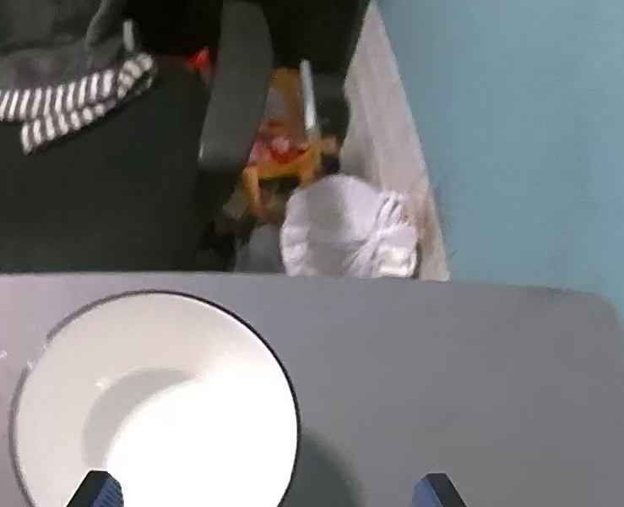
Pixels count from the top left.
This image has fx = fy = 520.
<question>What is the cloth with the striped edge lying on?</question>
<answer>It is lying on the dark chair.</answer>
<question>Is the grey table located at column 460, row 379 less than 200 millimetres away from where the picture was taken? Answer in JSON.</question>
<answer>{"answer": false}</answer>
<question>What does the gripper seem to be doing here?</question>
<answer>It seems to be held open near a bowl, perhaps to pick it up or put something in it, but the exact task isn't clear.</answer>
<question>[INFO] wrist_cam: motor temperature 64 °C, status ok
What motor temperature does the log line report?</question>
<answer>The log line reports a motor temperature of 64 °C.</answer>
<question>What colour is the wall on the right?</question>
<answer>The wall is light blue.</answer>
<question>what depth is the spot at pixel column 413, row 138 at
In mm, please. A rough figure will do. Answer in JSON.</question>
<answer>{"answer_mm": 771}</answer>
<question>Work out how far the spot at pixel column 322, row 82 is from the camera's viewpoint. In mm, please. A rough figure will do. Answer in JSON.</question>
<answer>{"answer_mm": 1084}</answer>
